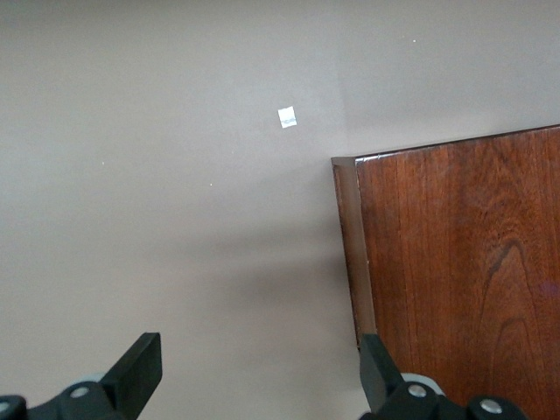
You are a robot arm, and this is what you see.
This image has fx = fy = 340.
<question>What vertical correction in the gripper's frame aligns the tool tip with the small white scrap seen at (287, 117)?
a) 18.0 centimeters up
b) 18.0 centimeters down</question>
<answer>a) 18.0 centimeters up</answer>
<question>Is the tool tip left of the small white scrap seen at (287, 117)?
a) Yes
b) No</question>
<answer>a) Yes</answer>
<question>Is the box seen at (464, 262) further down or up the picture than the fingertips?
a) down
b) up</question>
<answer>b) up</answer>
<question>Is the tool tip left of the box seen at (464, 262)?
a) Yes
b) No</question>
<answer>a) Yes</answer>
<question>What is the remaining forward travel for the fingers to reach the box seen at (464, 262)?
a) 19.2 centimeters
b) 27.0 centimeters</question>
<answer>a) 19.2 centimeters</answer>
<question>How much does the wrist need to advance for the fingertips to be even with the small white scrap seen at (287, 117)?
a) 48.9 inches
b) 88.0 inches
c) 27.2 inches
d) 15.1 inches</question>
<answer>d) 15.1 inches</answer>
